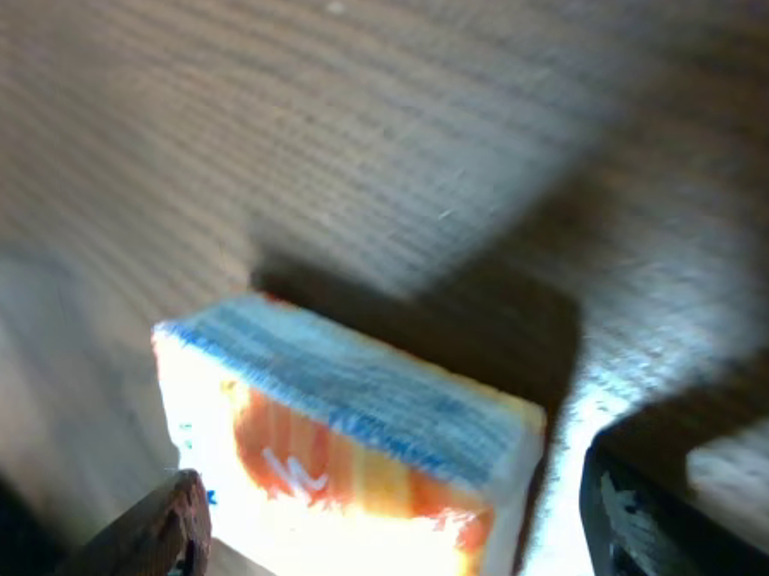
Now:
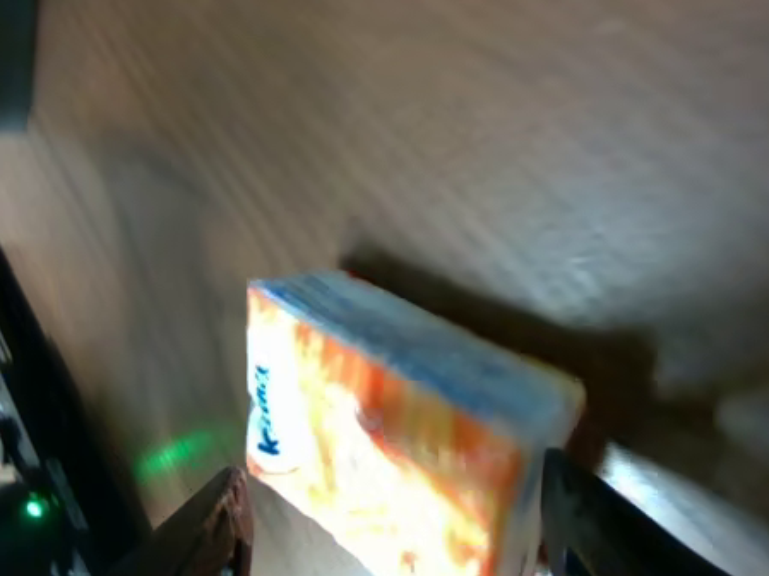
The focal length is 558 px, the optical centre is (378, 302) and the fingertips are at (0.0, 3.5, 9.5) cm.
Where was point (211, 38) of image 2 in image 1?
[20, 117]
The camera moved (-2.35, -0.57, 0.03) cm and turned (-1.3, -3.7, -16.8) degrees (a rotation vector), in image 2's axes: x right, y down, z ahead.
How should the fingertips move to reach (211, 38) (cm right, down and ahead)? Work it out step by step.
Match in image 1: (20, 117)
Lens distortion: small
With the camera's turn undone = (20, 117) rotated by (1.3, 3.7, 16.8) degrees = (133, 21)
Shift in x = 133 - 211 = -78 px
Pixels from centre = 133 - 378 = -245 px
Depth = (focal length * move right - pixels from centre * move ahead) / shift = (558 * (-2.35) - (-245) * 0.03) / (-78) = (-1311.3 - (-7.35)) / (-78) = -1303.95 / (-78) = 16.7 cm
Right of the camera = (x - centre x) * depth / focal length = (211 - 378) * 16.7 / 558 = -5.0 cm
Down from the camera = (y - centre y) * depth / focal length = (38 - 302) * 16.7 / 558 = -7.9 cm
Offset = (right, down, depth) - fingertips = (-5.0, -7.9, 16.7) - (0.0, 3.5, 9.5) = (-5.0, -11.4, 7.2) cm
Is that point where the fingertips would close? no
